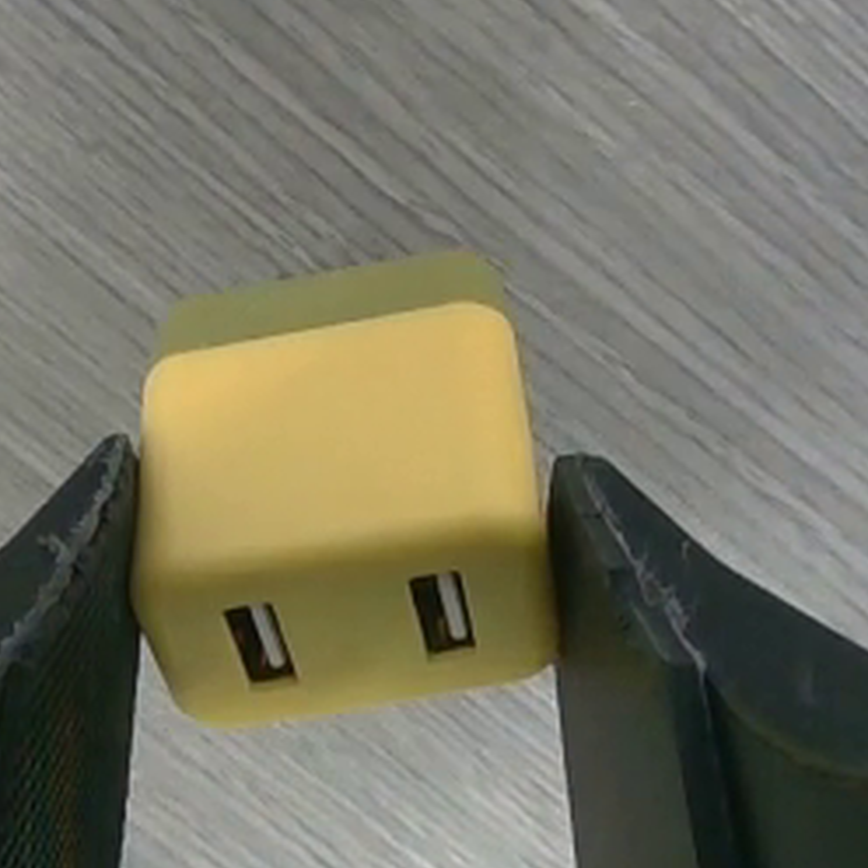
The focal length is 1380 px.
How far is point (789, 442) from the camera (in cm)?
21.2
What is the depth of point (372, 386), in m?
0.139
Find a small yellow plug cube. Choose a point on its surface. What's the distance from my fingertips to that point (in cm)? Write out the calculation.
Where the fingertips would meet: at (364, 498), depth ≈ 14.9 cm
Small yellow plug cube: at (334, 463), depth ≈ 13.3 cm
Forward = object depth − fingertip depth = 13.3 − 14.9 = -1.6 cm
Right of the fingertips ≈ -0.3 cm
Down from the fingertips ≈ -0.5 cm
Straight-line distance = √(forward² + right² + down²) = √((-1.6)² + (-0.3)² + (-0.5)²) = 1.7 cm
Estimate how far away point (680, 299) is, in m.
0.208
